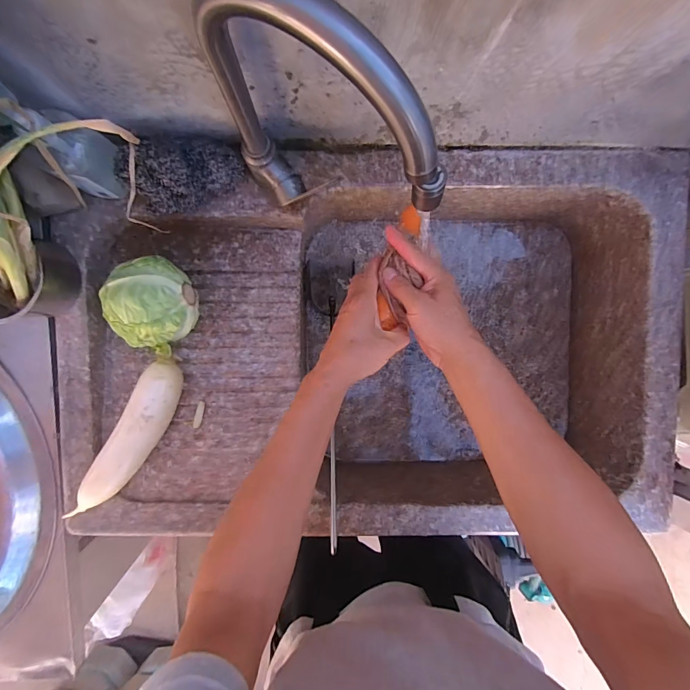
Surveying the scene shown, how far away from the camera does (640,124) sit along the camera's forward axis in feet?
1.514

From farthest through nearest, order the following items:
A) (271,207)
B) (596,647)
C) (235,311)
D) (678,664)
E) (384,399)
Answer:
(384,399), (235,311), (271,207), (596,647), (678,664)

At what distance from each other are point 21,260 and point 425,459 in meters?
0.650

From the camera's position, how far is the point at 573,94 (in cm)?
39.1

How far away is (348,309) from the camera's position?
41.2 cm

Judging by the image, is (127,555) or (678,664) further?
(127,555)

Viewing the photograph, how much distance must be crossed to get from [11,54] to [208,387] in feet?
1.316

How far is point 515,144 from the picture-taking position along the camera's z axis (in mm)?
508

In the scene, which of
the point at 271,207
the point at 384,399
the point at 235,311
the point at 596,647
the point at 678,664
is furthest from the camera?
the point at 384,399

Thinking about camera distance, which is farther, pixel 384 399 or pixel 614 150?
pixel 384 399

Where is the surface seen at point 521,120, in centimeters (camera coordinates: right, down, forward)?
(20.4, -26.1, 45.0)

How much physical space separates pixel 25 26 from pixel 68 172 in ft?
0.469

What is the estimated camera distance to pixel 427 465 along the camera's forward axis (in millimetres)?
692

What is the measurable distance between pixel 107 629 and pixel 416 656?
0.827 metres

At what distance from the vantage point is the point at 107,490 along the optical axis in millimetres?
492

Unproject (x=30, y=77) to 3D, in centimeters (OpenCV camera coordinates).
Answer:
(-30.0, -25.5, 35.8)

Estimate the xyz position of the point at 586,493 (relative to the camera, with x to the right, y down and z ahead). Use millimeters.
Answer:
(190, 117, 309)

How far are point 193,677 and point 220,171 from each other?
18.75 inches

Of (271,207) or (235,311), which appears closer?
(271,207)

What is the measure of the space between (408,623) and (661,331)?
0.496 metres

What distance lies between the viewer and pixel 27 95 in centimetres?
39.0

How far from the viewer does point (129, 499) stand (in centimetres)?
53.1

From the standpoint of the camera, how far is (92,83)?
0.366 m
